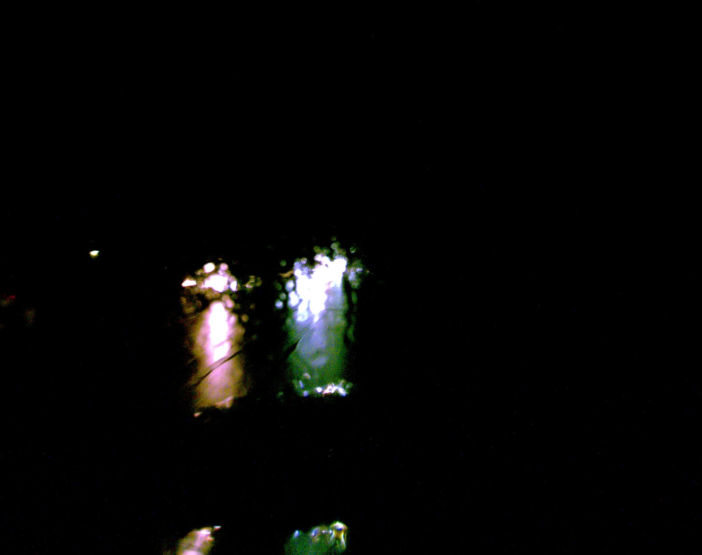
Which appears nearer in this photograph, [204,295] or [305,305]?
[305,305]

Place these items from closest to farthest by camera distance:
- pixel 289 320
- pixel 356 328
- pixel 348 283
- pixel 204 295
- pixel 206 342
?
pixel 206 342
pixel 356 328
pixel 289 320
pixel 204 295
pixel 348 283

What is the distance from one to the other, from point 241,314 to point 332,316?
292cm

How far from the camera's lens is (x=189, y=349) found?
6.03m

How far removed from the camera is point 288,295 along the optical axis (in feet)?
56.8

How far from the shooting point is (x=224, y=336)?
723 centimetres

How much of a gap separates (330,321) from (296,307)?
339cm

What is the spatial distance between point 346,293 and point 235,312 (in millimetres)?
7934

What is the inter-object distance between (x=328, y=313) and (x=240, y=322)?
8.93 feet

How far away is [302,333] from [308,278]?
21211 mm

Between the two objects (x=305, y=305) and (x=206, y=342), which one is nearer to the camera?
(x=206, y=342)

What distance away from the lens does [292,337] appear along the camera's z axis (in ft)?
23.5

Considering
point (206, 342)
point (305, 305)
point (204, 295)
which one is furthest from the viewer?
point (204, 295)

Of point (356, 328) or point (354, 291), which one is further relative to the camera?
point (354, 291)

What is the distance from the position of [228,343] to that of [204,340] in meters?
0.62

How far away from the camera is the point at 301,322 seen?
8.83 metres

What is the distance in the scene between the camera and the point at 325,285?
25.3 metres

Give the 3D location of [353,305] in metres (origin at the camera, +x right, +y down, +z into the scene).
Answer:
(0.08, 1.08, 12.43)

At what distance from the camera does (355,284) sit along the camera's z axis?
26229 mm

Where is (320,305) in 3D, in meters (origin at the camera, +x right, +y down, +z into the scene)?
(-1.25, 1.10, 12.78)

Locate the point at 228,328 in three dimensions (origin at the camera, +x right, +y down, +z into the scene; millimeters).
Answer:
(-3098, 1265, 8208)

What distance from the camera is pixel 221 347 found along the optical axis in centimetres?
643

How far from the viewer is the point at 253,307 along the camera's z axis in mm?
11908
